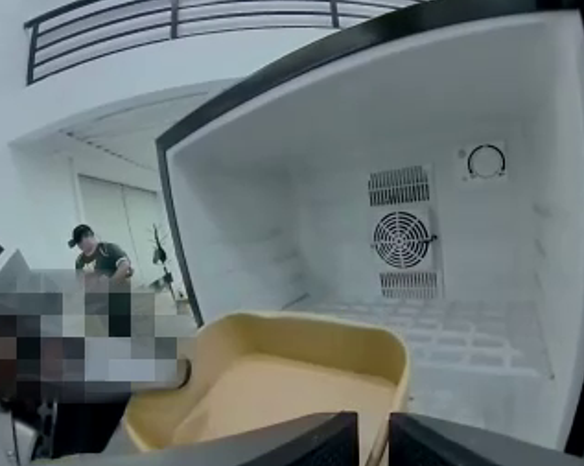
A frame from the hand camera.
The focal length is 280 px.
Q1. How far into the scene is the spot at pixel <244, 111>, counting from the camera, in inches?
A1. 9.3 inches

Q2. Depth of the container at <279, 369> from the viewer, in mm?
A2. 182 millimetres

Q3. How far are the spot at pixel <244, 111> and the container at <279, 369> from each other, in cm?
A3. 20.4 centimetres

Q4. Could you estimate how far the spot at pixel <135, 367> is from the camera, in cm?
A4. 15.3 centimetres

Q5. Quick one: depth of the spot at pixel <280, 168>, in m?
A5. 0.450 metres

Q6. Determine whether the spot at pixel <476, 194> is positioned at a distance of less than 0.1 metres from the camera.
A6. nope

